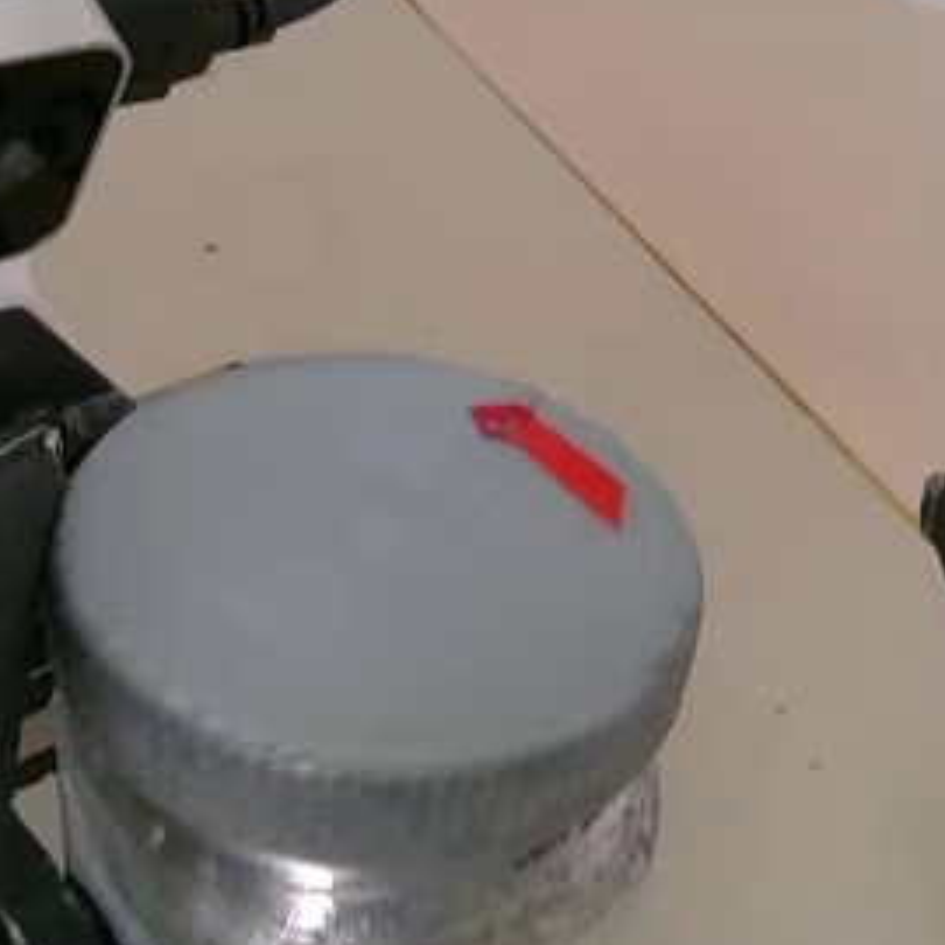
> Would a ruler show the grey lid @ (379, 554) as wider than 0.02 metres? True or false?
true
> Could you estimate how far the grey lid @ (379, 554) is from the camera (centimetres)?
about 9.6 centimetres
